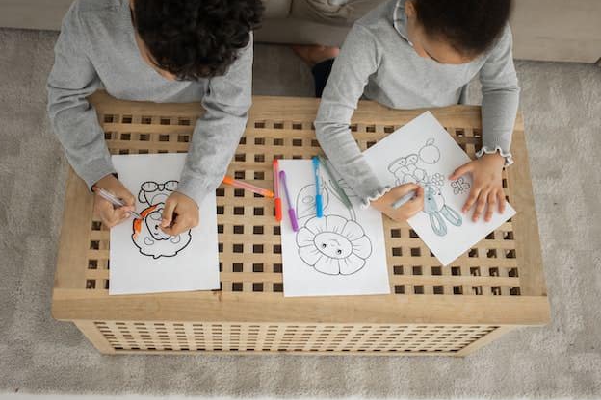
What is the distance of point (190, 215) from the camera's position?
0.85 metres

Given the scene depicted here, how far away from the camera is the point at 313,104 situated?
3.15 feet

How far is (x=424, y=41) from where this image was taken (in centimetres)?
82

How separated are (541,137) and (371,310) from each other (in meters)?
0.90

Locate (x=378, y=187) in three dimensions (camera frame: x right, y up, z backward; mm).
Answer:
(121, 20, -889)

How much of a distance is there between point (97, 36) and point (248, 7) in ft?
0.87

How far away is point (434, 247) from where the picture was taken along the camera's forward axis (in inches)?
34.7

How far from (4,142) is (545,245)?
1.31 metres

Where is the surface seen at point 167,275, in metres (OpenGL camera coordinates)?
(-0.19, -0.11, -0.83)

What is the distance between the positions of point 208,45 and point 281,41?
0.83m

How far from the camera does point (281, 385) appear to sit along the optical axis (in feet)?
4.03

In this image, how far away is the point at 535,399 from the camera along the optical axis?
1.27 m

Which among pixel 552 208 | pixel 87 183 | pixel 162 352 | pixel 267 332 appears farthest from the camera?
pixel 552 208

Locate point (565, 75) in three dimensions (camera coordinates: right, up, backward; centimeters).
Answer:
(71, 34, -156)

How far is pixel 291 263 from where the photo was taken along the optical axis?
0.85 m

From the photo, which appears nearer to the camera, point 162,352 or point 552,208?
point 162,352

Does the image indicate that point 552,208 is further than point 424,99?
Yes

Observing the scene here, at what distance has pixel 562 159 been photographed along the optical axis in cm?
148

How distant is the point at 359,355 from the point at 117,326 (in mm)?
544

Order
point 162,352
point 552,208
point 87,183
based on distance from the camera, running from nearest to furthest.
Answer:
point 87,183 < point 162,352 < point 552,208

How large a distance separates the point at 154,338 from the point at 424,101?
666mm

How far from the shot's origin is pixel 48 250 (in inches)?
50.5

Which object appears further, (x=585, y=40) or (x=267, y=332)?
(x=585, y=40)
